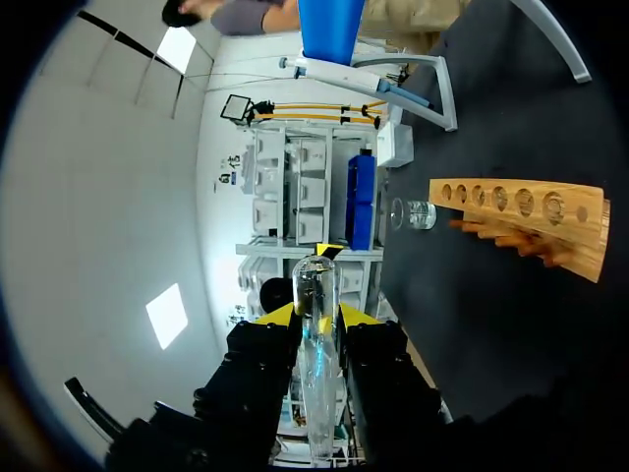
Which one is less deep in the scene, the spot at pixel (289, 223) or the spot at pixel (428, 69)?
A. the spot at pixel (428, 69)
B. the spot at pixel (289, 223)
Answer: A. the spot at pixel (428, 69)
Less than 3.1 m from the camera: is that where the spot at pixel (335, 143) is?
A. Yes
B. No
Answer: A. Yes
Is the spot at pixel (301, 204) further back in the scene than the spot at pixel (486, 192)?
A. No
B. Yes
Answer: B. Yes
